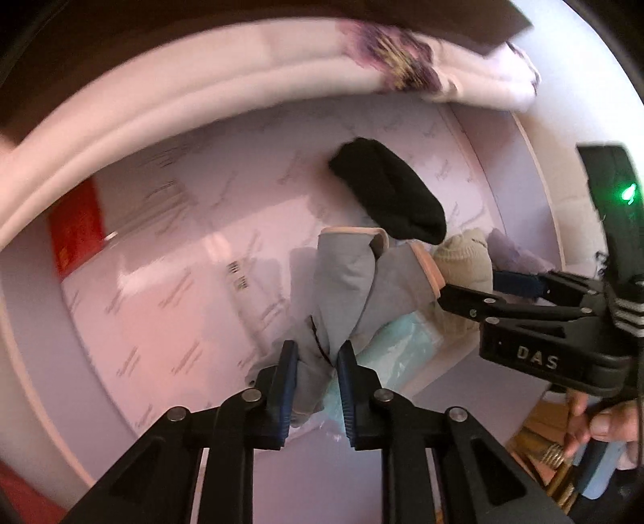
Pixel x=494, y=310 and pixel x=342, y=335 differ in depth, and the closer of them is pixel x=342, y=335.
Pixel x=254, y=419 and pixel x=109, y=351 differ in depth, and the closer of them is pixel x=254, y=419.
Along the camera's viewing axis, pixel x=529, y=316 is 11.5 centimetres out.
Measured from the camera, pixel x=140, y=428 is 13.3 centimetres away.
